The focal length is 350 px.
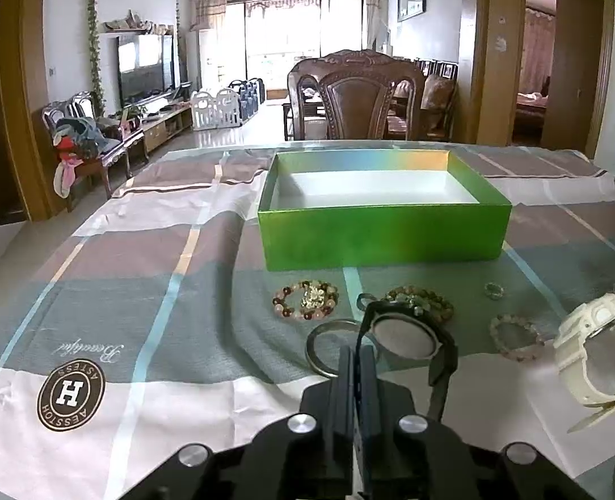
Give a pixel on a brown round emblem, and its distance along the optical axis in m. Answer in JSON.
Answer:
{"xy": [71, 396], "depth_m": 0.240}

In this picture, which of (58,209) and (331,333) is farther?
(58,209)

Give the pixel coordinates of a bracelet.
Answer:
[306, 299]

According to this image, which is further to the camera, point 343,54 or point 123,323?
point 343,54

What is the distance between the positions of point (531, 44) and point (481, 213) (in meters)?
6.09

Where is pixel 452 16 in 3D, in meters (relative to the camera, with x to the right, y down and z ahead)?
(1.176, -2.069, 2.359)

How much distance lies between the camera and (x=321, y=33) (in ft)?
16.85

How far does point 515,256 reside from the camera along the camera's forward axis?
0.38m

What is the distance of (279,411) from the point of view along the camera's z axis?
231 millimetres

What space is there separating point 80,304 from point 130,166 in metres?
3.58

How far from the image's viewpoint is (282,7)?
489.6 cm

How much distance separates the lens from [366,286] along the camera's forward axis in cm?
35.1

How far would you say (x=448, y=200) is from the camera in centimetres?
50.9

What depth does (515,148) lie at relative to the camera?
797 mm

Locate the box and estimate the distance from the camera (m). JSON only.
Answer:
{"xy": [385, 239], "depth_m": 0.358}

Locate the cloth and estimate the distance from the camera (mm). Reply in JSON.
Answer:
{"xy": [172, 304], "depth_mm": 343}

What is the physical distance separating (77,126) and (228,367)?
320.2cm

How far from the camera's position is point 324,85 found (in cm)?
105.7

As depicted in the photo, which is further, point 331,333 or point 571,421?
point 331,333

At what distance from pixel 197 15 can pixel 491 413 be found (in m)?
6.64

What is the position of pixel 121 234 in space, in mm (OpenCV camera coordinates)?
(-288, -27, 485)
